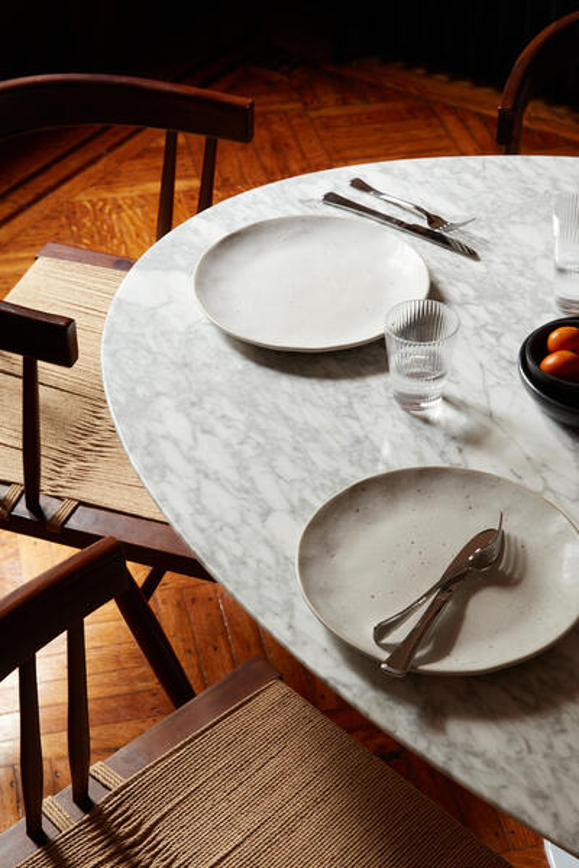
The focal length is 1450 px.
Between the silver knife near (400, 224) and the fluted glass near (420, 350), the one that lies farther from the camera is the silver knife.
Seen from the camera, the white ceramic plate near (307, 281) lies at a depth of 1.6 metres.
distance from the silver knife near (400, 224) to the fluted glass near (420, 350) is roughly 0.3 metres
The real-world length of the fluted glass near (420, 350) comes to approximately 0.1 metres.
